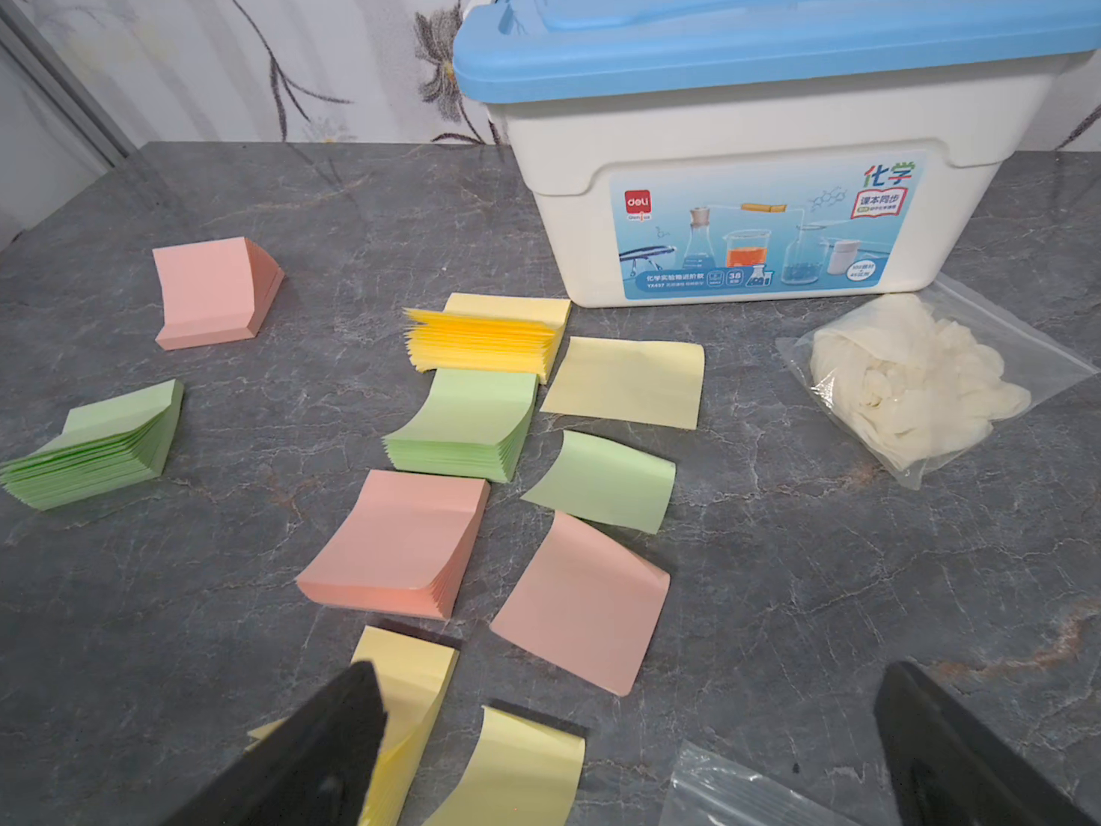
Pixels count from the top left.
[request] Would the pink page seen at 581,608 be narrow enough to fit between fingers spread 200 millimetres apart? (Y/N)
[reply] Y
[request] So if the pink page seen at 581,608 were to go to where the green page seen at 607,483 is, what's that move in the camera's left/right, up/down and forward/back? In millimeters, please. Positive means left and up and forward.
[reply] (-12, 57, 41)
[request] Is the green page seen at 607,483 too wide to fit between gripper fingers opened all the way to 33 millimetres? (Y/N)
[reply] Y
